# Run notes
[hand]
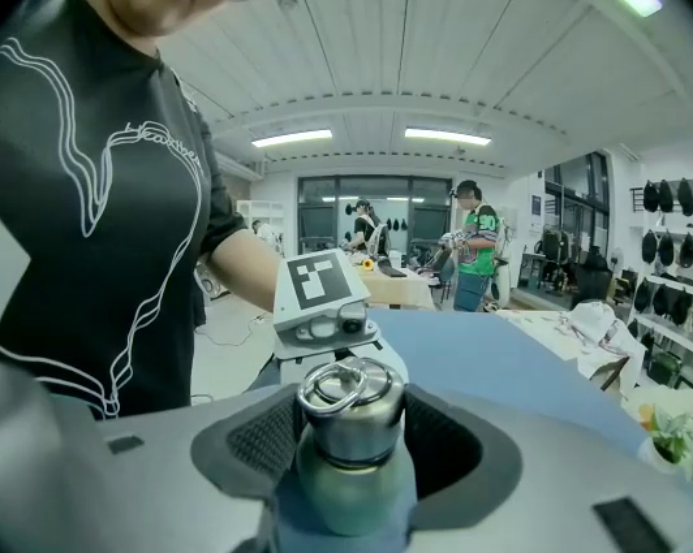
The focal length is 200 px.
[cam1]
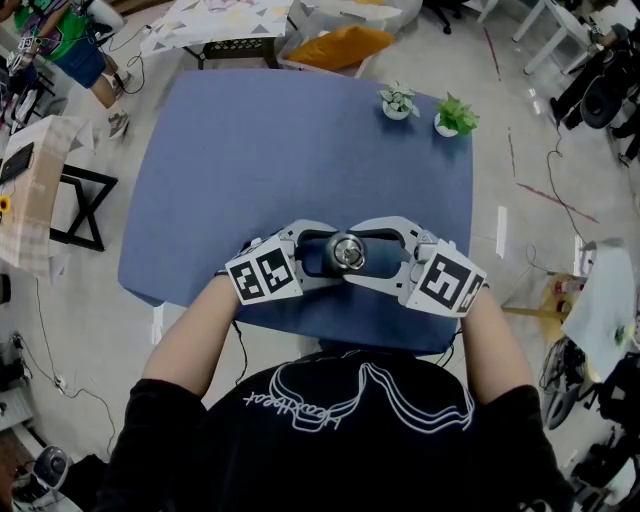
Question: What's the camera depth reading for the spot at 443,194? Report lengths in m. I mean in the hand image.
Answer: 3.95 m.

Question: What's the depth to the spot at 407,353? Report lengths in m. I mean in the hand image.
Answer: 0.36 m.

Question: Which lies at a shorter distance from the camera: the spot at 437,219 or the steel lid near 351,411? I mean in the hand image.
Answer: The steel lid near 351,411.

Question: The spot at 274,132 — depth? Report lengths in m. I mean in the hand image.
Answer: 2.74 m.

